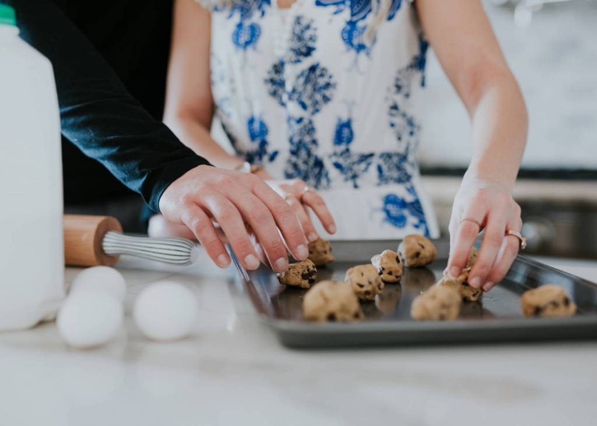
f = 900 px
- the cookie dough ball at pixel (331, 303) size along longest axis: 5 centimeters
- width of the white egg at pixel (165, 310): 5 centimeters
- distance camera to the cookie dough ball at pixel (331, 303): 72 centimeters
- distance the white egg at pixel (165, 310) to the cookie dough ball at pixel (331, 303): 14 centimeters
